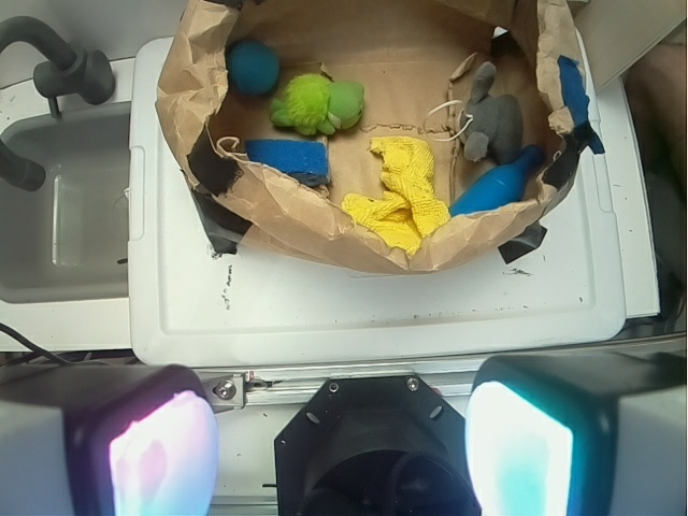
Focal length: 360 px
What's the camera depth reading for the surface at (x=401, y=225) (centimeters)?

25.5 centimetres

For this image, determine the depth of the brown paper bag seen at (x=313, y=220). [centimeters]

16.8 centimetres

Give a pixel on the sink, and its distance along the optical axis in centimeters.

(x=59, y=215), 39.6 centimetres

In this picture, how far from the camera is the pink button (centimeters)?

No pink button visible

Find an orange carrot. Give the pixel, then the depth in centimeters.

No orange carrot in this image

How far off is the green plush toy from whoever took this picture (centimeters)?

26.2 centimetres

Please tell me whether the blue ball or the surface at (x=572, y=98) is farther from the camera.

The blue ball

